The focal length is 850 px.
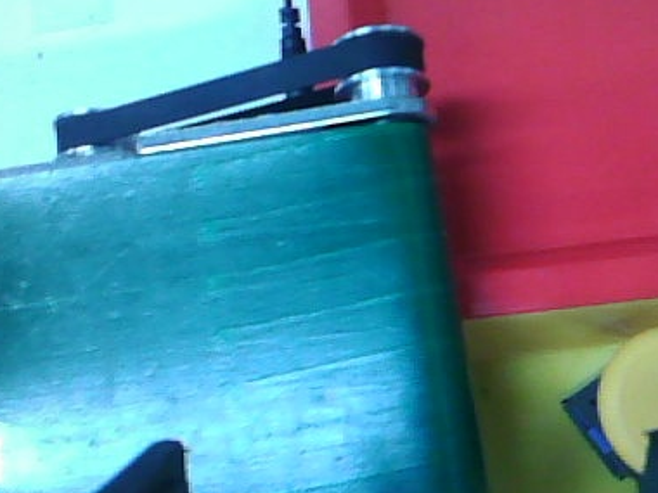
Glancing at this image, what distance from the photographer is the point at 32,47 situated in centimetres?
33.5

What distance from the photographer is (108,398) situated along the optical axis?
0.750 ft

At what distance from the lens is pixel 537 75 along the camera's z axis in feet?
0.981

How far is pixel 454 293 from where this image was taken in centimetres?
22.5

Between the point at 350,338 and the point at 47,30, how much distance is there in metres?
0.190

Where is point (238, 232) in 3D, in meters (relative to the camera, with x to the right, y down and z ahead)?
(-0.024, -0.004, 0.231)

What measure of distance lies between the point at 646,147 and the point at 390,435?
0.144 m

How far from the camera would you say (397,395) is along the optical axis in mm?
216

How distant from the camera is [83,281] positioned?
0.235 metres

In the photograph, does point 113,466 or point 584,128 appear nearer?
point 113,466

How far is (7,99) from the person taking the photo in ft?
1.090

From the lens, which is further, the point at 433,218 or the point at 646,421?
the point at 433,218

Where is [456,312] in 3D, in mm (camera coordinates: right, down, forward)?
(34, 17, 224)

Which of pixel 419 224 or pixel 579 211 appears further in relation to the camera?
pixel 579 211

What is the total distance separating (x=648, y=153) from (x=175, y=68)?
173 millimetres

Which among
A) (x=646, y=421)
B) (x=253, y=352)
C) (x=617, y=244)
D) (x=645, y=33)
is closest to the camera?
(x=646, y=421)

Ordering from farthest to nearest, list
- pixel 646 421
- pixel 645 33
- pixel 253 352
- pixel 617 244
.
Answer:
pixel 645 33 → pixel 617 244 → pixel 253 352 → pixel 646 421

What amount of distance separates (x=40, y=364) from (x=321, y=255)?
0.259 ft

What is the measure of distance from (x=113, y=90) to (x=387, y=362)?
167mm

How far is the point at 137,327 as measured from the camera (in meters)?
0.231

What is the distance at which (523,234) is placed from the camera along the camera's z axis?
11.31 inches

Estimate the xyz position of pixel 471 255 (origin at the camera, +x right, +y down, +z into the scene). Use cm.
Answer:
(4.9, 0.3, 28.8)

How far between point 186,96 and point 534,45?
0.413ft
